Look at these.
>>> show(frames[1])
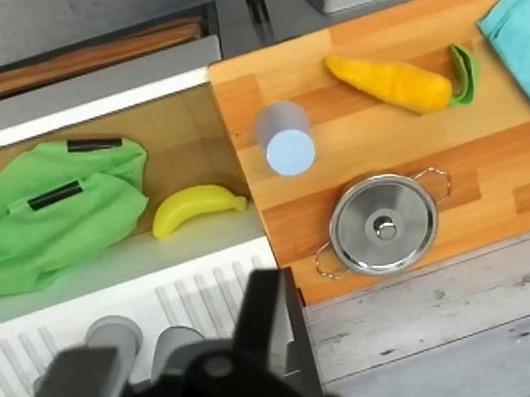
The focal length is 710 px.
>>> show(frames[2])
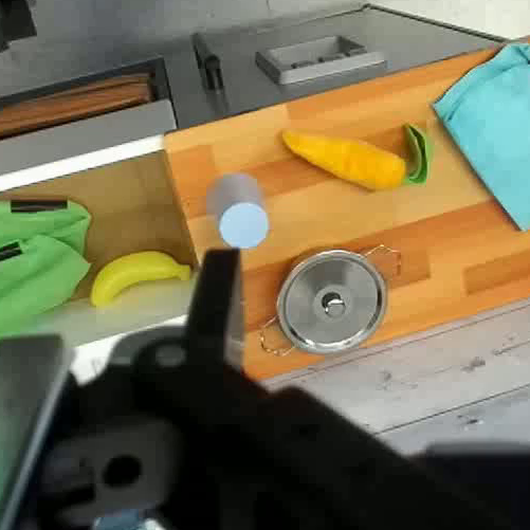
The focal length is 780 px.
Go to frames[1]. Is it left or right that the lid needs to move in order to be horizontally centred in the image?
Left
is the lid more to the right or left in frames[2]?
Right
